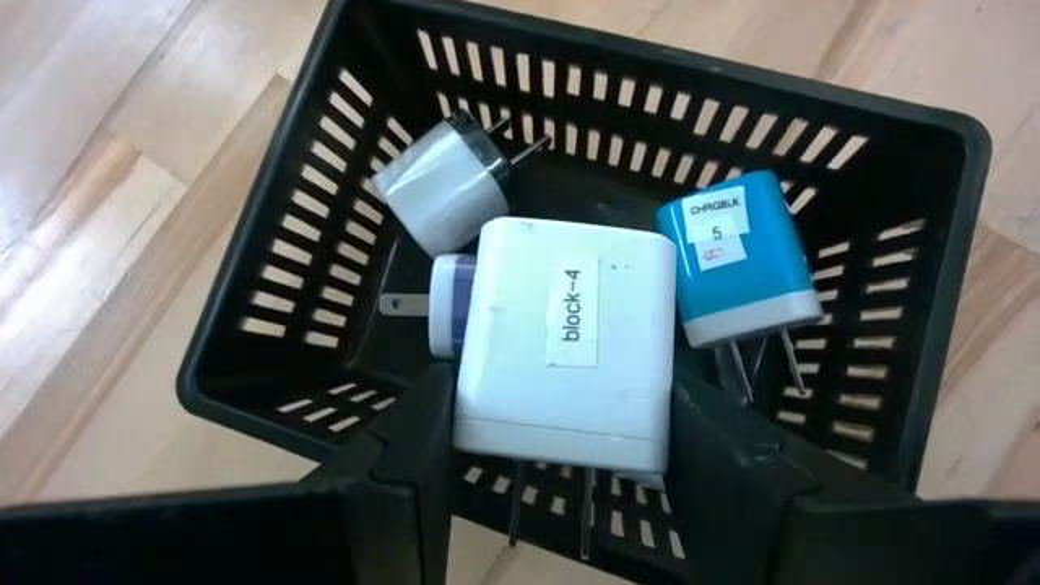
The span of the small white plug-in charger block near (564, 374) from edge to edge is 1.4 inches.
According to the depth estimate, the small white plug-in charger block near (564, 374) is 3.5 inches from the camera.
